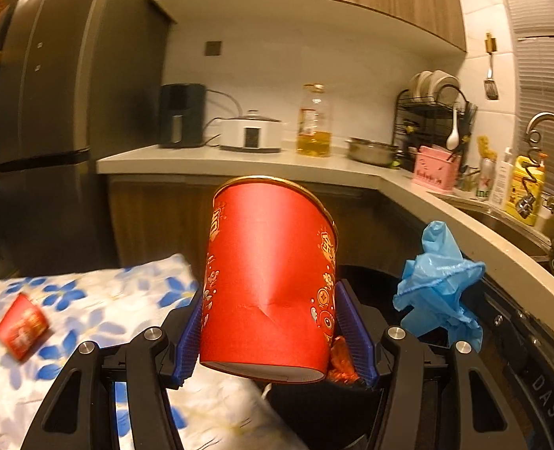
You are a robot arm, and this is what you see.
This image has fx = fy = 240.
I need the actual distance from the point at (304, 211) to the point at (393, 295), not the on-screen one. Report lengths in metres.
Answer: 0.31 metres
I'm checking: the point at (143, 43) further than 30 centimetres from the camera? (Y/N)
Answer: Y
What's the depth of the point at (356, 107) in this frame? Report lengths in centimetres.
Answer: 118 centimetres
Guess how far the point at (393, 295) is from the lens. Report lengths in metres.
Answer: 0.34 metres
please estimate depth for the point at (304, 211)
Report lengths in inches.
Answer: 4 inches
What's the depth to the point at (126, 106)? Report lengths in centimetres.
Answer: 79 centimetres
